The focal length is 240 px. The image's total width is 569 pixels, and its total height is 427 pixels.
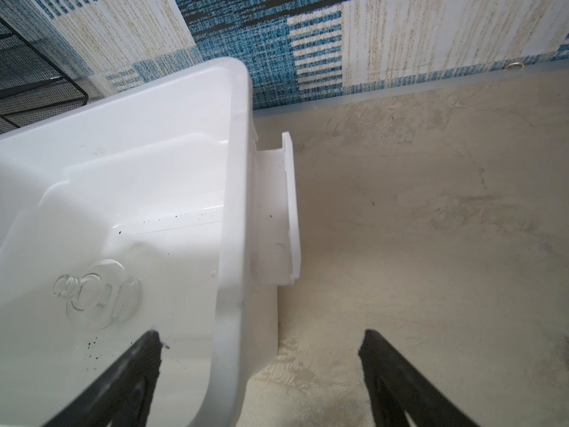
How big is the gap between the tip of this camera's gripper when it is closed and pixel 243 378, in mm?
17

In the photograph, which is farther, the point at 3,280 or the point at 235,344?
the point at 3,280

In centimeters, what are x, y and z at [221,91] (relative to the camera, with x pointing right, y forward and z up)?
(-5.4, 19.7, 9.6)

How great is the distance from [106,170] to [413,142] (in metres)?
0.38

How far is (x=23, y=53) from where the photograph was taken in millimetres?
356

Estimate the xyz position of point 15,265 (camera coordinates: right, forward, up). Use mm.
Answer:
(-315, 251, -57)

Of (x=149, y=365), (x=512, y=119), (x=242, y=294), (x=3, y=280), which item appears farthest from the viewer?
(x=512, y=119)

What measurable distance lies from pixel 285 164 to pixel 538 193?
266 millimetres

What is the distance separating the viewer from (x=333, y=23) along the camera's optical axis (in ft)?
1.05

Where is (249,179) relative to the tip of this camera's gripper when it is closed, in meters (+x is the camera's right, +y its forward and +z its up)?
(-0.011, 0.045, 0.068)

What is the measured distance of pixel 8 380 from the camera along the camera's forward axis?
8.95 inches

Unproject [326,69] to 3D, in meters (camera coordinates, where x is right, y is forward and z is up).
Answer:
(0.062, 0.374, 0.206)

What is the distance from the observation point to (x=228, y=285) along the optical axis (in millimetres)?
111

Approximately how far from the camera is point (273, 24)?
325 millimetres

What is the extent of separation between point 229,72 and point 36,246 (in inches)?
12.49

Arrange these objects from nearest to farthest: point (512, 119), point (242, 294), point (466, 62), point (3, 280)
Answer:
point (242, 294) → point (3, 280) → point (512, 119) → point (466, 62)

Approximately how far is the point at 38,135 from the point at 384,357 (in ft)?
1.13

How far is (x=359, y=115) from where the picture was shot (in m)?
0.35

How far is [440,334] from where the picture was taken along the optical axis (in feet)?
0.76

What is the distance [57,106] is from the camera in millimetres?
433

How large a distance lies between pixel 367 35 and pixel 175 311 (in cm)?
42.1

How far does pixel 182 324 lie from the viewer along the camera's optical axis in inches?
11.12

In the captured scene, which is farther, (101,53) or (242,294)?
(101,53)

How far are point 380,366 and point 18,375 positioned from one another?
0.38m

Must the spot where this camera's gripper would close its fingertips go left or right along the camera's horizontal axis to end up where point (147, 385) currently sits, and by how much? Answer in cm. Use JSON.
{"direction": "left", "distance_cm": 3.8}

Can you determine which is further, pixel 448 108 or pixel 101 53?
pixel 101 53

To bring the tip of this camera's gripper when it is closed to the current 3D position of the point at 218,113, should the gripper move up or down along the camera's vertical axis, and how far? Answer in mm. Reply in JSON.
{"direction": "up", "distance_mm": 135}
